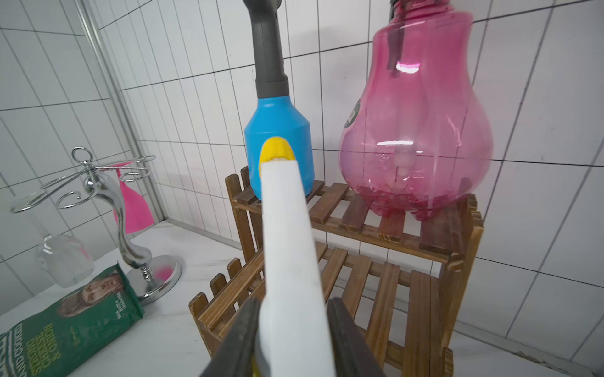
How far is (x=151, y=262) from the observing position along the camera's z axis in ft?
1.998

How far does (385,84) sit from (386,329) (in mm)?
262

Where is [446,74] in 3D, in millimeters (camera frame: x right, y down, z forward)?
(133, -92, 182)

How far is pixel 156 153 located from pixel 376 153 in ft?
2.662

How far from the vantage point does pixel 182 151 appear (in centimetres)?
69.1

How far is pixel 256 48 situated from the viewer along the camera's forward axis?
24.4 centimetres

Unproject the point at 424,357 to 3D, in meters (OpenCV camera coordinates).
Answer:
(0.142, 0.170, 0.228)

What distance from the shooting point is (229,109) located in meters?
0.515

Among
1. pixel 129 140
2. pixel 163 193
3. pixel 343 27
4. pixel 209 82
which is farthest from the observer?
pixel 163 193

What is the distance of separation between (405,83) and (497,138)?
0.193m

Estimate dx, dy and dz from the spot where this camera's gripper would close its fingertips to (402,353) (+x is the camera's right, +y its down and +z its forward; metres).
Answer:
(0.121, 0.121, 0.139)

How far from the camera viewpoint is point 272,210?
2.82 inches

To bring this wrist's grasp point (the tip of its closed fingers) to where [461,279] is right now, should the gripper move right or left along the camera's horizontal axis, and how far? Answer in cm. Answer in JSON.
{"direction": "right", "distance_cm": 15.3}

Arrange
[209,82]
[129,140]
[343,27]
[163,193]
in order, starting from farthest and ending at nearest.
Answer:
[163,193] > [129,140] > [209,82] > [343,27]

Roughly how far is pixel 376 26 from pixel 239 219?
34.5 centimetres

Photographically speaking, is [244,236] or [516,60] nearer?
[516,60]

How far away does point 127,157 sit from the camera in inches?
31.20

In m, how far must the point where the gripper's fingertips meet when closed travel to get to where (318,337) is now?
0.047

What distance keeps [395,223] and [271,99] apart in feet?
0.657

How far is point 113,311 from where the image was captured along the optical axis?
445mm

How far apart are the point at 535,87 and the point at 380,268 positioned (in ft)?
0.947

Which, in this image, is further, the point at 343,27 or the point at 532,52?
the point at 343,27

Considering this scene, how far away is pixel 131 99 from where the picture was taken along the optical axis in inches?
28.40

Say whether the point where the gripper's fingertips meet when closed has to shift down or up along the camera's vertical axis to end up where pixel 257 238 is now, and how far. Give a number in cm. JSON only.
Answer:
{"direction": "down", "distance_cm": 3.9}

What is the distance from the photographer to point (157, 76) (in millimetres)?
602

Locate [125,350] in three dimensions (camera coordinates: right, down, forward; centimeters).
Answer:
(-33.4, 30.0, 41.9)

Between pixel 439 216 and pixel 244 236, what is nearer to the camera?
pixel 439 216
